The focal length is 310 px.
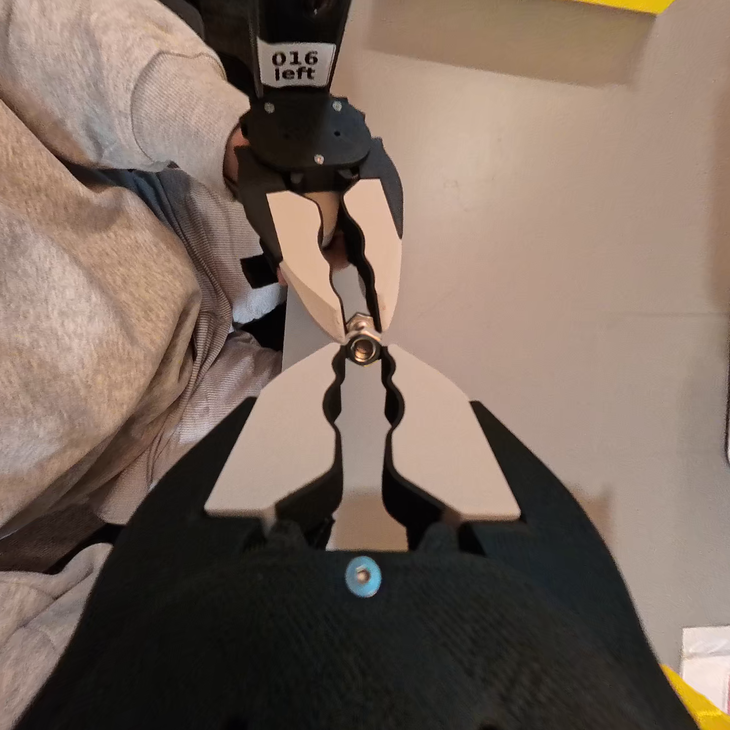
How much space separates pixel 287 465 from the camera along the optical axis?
2.90 inches

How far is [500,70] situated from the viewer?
0.314m

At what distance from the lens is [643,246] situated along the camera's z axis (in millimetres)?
326

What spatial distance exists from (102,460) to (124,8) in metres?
0.359

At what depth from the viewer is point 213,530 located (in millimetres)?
60

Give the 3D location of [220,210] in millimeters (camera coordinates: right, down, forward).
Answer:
(-170, -182, 360)

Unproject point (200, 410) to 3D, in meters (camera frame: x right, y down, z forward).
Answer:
(-0.193, 0.053, 0.358)

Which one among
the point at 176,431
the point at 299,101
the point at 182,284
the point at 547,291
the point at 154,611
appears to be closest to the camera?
the point at 154,611

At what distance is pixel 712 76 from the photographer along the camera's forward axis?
331 millimetres

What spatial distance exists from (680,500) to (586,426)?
13.4 cm

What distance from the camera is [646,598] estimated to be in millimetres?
327

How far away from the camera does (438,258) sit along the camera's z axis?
311 millimetres

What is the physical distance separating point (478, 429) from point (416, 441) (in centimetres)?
1.9

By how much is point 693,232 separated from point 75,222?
0.589m

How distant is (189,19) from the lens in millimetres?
289

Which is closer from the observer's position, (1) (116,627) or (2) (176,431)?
(1) (116,627)

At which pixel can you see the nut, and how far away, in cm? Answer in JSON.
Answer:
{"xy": [361, 349], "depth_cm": 14.2}

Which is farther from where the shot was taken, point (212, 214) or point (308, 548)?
point (212, 214)
